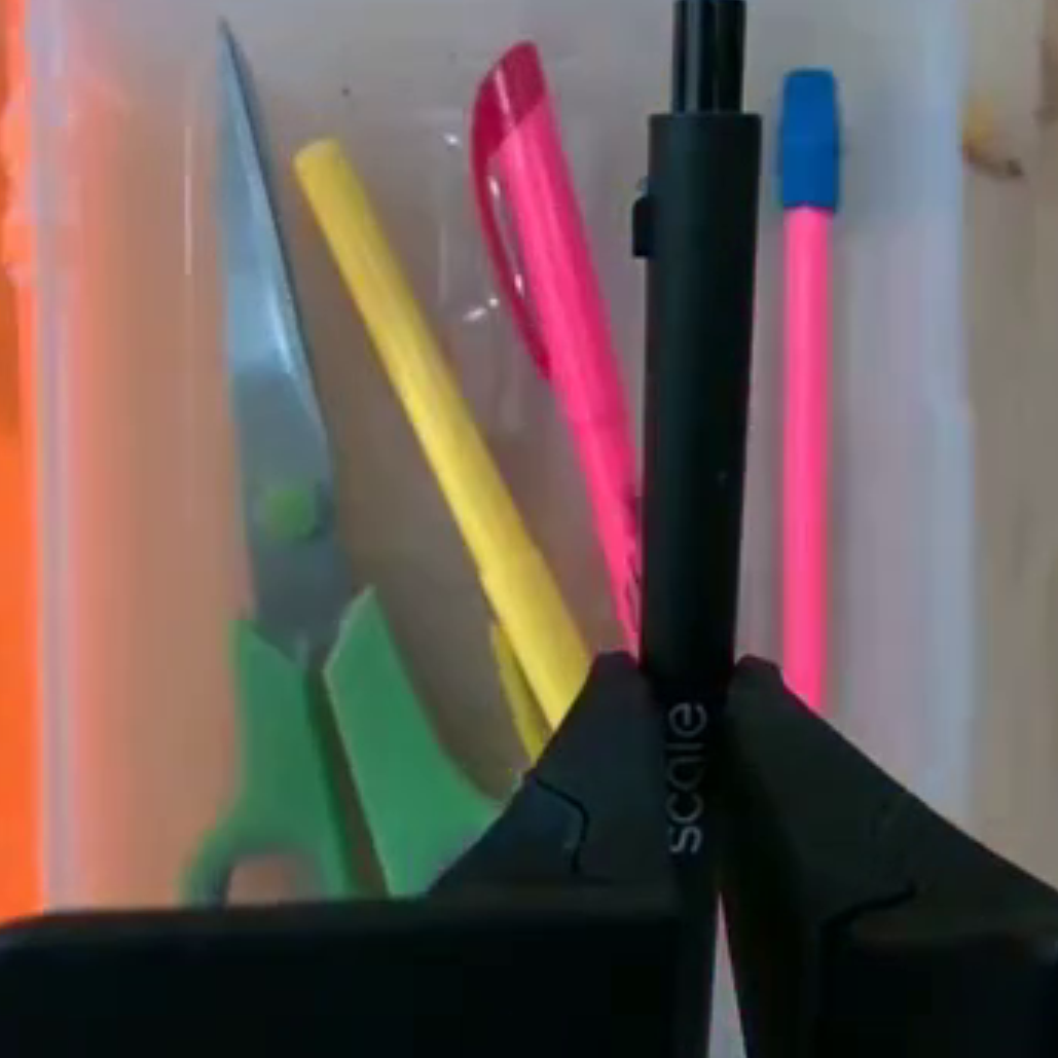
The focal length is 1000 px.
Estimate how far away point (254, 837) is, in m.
0.163
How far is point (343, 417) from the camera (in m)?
0.170
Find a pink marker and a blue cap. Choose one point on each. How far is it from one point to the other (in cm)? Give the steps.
Pink marker: at (519, 137), depth ≈ 16.2 cm
Blue cap: at (806, 165), depth ≈ 17.2 cm
Difference in the image plane ≈ 4.9 cm
Depth difference = 17.2 − 16.2 = 1.0 cm
Straight-line distance = √(difference in the image plane² + depth difference²) = √(4.9² + 1.0²) = 5.0 cm
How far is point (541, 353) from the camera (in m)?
0.169
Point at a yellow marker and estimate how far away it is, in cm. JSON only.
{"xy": [519, 581], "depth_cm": 16.6}
